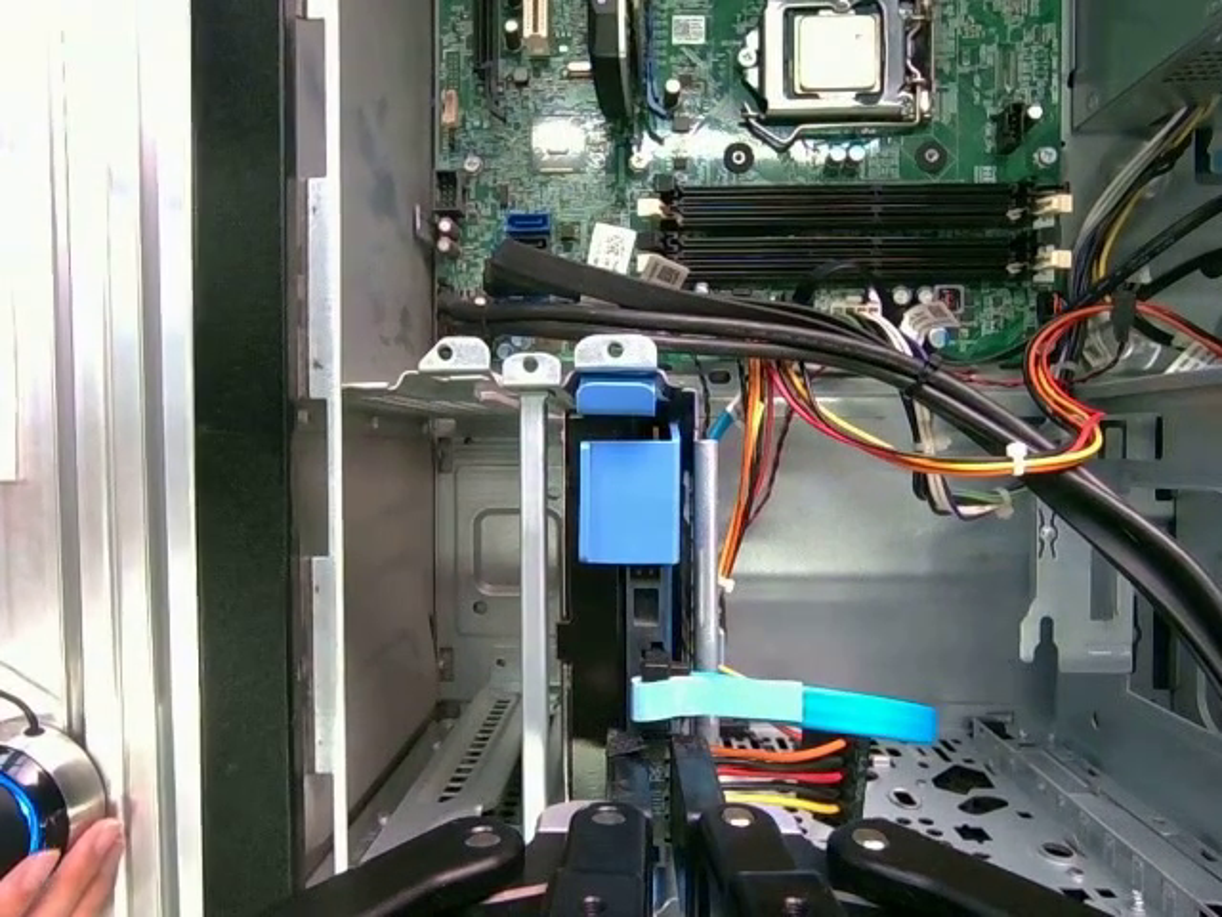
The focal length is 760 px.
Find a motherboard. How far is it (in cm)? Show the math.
Position in the image: (760, 148)
Opposite edges: (438, 180), (1058, 180)
Span in the image = 1058 - 438 = 620 px
Real span ≈ 24.3 cm
Depth = focal length * real span / span in the image = 760 * 24.3 / 620 = 29.8 cm
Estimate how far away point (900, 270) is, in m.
0.287
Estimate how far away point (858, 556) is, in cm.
31.4
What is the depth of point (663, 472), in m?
0.158
